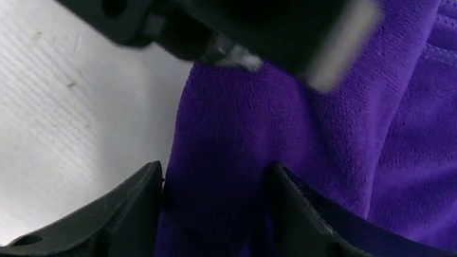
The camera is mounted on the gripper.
(1) How far are the fingers' ends from the deep purple towel at pixel 407,145?
A: 0.134 m B: 0.193 m C: 0.279 m D: 0.093 m
Solution: D
